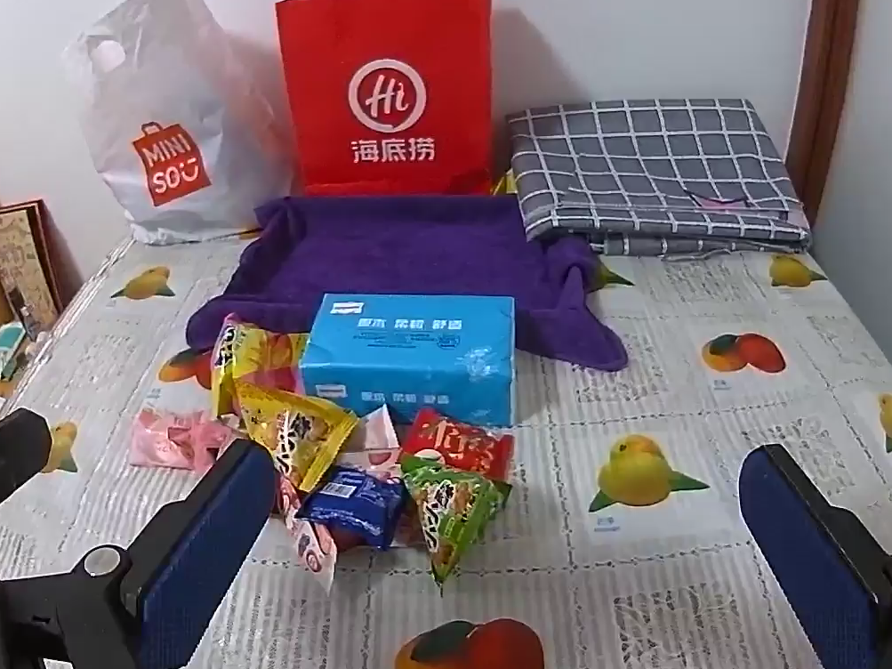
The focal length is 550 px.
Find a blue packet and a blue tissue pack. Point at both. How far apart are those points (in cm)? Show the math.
Blue packet: at (356, 503), depth ≈ 29.6 cm
Blue tissue pack: at (400, 350), depth ≈ 37.8 cm
Offset in the image plane ≈ 8.4 cm
Depth offset = 37.8 − 29.6 = 8.2 cm
Total distance = √(offset in the image plane² + depth offset²) = √(8.4² + 8.2²) = 11.7 cm
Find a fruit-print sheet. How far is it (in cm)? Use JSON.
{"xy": [613, 652], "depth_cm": 25.6}
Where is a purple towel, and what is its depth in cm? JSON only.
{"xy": [317, 246], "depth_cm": 59.0}
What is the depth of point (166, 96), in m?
0.479
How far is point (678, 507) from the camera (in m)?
0.335
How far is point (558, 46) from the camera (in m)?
0.658
